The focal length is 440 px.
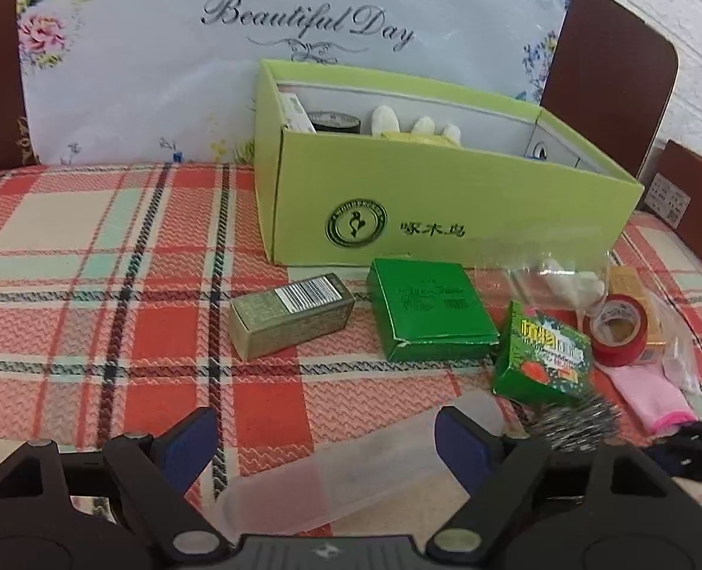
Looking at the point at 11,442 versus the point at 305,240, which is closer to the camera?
the point at 11,442

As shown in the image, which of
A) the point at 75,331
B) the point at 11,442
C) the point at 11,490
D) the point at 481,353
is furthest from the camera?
the point at 481,353

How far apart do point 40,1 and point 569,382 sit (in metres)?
0.446

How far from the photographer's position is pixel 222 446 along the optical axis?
172 mm

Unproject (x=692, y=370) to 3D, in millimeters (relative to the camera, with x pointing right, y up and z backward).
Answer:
(265, -61, -261)

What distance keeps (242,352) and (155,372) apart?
43 millimetres

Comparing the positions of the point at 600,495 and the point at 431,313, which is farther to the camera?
the point at 431,313

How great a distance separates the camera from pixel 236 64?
0.317 meters

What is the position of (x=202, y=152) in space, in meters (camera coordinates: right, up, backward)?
(-0.129, 0.117, -0.361)

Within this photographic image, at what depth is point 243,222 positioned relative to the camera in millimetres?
288

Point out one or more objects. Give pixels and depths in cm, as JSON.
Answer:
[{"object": "translucent plastic case", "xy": [355, 478], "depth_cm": 17.4}]

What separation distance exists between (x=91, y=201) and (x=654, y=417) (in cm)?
41.2

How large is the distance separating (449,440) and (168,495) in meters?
0.086

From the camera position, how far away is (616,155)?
0.462m

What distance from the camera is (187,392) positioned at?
18.6cm

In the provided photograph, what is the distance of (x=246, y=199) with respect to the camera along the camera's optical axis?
0.314m

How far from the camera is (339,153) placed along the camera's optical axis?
21.9 cm

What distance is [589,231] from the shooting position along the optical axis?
30.1 centimetres
